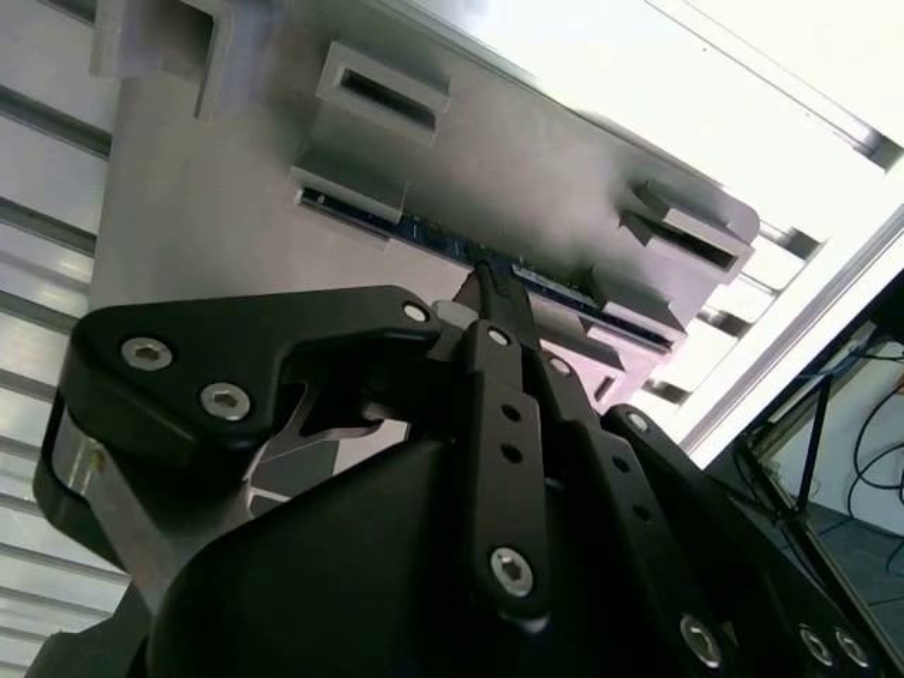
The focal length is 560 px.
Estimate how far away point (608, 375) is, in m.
0.221
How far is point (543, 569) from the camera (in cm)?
6.9
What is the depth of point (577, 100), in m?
0.182
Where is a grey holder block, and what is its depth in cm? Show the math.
Location: (362, 85)
Opposite edges: (324, 68), (438, 120)
Size in pixels = √((438 - 324)² + (120 - 68)²) = 125 px
Actual size ≈ 3.7 cm
Distance from the camera = focal length · actual size / size in pixels = 560 · 3.7 / 125 = 16.6 cm
